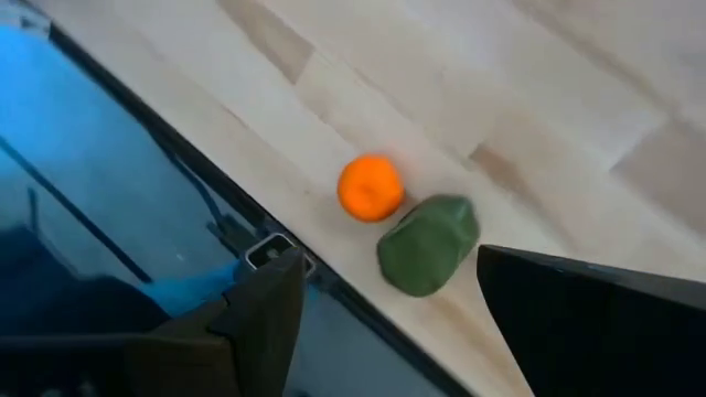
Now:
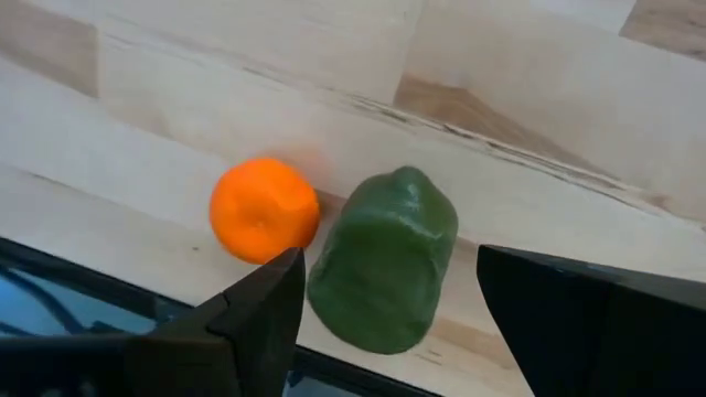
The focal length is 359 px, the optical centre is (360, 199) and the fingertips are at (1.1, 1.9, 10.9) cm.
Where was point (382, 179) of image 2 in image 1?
[447, 198]
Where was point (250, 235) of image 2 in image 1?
[359, 200]
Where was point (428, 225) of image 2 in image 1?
[464, 230]
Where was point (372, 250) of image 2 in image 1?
[428, 233]
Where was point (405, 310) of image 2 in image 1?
[433, 271]
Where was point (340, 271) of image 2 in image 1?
[404, 237]
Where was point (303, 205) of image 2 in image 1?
[395, 193]
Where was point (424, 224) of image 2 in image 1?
[462, 229]
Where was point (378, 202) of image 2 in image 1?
[441, 210]
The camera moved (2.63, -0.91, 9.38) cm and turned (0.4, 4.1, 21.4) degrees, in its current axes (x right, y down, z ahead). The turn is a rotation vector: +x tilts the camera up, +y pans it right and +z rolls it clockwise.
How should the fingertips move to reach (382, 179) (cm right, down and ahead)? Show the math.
Match in image 1: (447, 198)
Lens distortion: small
Corrected for the turn = (447, 198) rotated by (-0.4, -4.1, -21.4) degrees = (415, 174)
Parallax in x = 415 - 382 = 33 px
Pixels from centre = 415 - 360 = 55 px
Depth = (focal length * move right - pixels from centre * move ahead) / parallax = (359 * 2.63 - 55 * 9.38) / 33 = (944.17 - 515.9) / 33 = 428.27 / 33 = 13.0 cm
Right of the camera = (x - centre x) * depth / focal length = (382 - 360) * 13.0 / 359 = 0.8 cm
Down from the camera = (y - centre y) * depth / focal length = (179 - 199) * 13.0 / 359 = -0.7 cm
Offset = (right, down, depth) - fingertips = (0.8, -0.7, 13.0) - (1.1, 1.9, 10.9) = (-0.3, -2.6, 2.1) cm
Between the fingers? no
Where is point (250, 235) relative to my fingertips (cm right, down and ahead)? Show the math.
Match in image 1: (359, 200)
Lens distortion: small
Corrected for the turn = (359, 200) rotated by (-0.4, -4.1, -21.4) degrees = (335, 208)
Parallax in x = 335 - 250 = 85 px
Pixels from centre = 335 - 360 = -25 px
Depth = (focal length * move right - pixels from centre * move ahead) / parallax = (359 * 2.63 - (-25) * 9.38) / 85 = (944.17 - (-234.5)) / 85 = 1178.67 / 85 = 13.9 cm
Right of the camera = (x - centre x) * depth / focal length = (250 - 360) * 13.9 / 359 = -4.3 cm
Down from the camera = (y - centre y) * depth / focal length = (235 - 199) * 13.9 / 359 = 1.4 cm
Offset = (right, down, depth) - fingertips = (-4.3, 1.4, 13.9) - (1.1, 1.9, 10.9) = (-5.4, -0.5, 3.0) cm
Between the fingers? no
